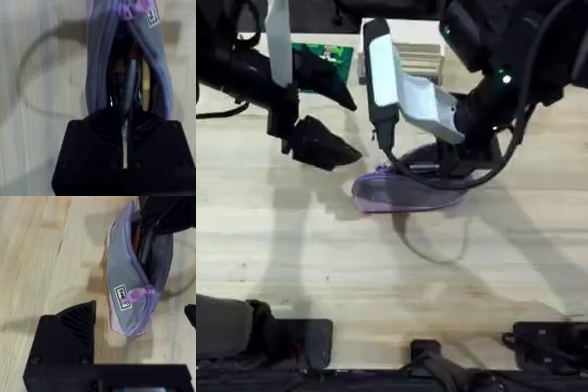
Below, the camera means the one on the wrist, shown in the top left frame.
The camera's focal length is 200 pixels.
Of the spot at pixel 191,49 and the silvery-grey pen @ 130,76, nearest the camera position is the silvery-grey pen @ 130,76.
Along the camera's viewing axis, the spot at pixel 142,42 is 0.188 metres out.
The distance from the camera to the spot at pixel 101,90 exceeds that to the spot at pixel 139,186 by 0.110 metres.
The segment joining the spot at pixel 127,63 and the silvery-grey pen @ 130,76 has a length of 0.014 metres.
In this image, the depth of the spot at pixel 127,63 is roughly 0.198 metres.
